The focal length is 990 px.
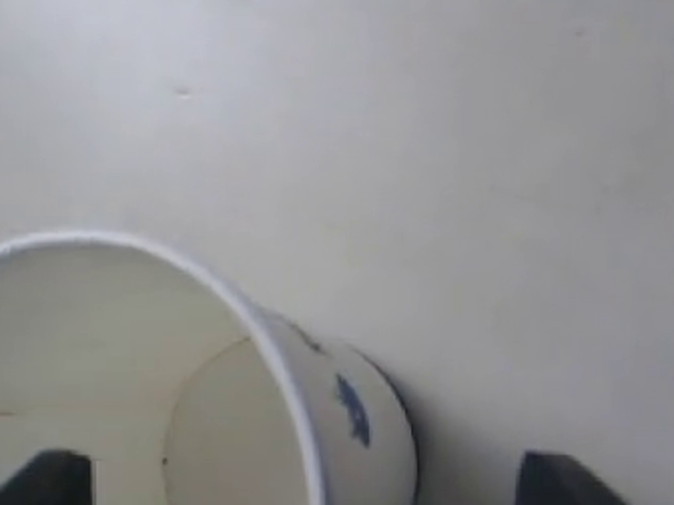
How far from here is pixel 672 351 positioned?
178mm

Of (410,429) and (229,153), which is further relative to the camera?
(229,153)

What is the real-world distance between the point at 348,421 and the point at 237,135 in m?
0.094

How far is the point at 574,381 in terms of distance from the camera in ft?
0.600

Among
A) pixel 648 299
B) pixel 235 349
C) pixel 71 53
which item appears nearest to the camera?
pixel 648 299

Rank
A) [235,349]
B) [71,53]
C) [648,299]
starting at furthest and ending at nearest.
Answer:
1. [71,53]
2. [235,349]
3. [648,299]

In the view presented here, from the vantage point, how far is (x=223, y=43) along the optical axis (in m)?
0.216

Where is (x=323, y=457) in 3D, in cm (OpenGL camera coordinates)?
(-0.1, -2.3, -11.3)

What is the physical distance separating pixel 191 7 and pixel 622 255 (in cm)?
10.8

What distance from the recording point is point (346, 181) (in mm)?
203

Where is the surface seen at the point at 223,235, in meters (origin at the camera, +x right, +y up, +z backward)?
(-0.024, 0.004, -0.210)

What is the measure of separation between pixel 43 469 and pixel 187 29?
134 millimetres

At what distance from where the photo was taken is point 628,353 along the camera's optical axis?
0.180m

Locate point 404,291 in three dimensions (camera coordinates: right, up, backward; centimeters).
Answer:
(1.3, -0.8, -19.6)

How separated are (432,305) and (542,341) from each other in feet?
0.073

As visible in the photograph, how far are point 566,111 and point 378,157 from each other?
0.124ft

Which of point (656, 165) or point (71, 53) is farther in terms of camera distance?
point (71, 53)

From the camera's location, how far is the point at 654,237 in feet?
0.595

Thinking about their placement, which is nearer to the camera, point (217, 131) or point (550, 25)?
point (550, 25)

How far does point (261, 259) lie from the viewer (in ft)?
0.679

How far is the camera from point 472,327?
0.624 feet

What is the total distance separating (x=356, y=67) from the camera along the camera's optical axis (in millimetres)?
205
